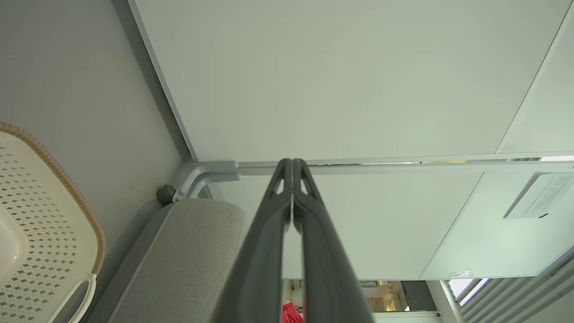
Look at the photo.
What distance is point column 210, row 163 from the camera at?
about 89.8 centimetres
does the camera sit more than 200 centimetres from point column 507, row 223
no
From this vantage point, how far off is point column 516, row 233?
about 113.0 centimetres
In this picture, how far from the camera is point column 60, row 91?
about 45.0 centimetres
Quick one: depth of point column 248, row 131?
about 80.2 centimetres
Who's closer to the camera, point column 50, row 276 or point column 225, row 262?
point column 50, row 276
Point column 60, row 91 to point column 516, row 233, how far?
about 188.9 centimetres
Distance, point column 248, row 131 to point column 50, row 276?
about 59.9 centimetres
